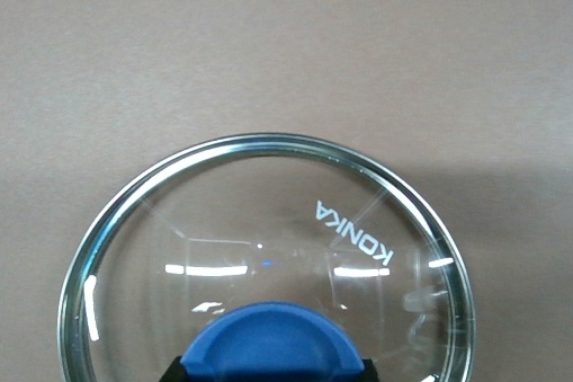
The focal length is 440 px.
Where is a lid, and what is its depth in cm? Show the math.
Location: (241, 221)
Edge pixels: (66, 276), (468, 285)
Size in pixels = √((468 - 66)² + (285 - 276)²) = 402 px
True size ≈ 16.9 cm
Distance from the camera = focal length × true size / size in pixels = 440 × 16.9 / 402 = 18.5 cm
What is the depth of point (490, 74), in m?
0.180
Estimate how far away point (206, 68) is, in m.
0.180
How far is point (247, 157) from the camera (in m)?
0.181
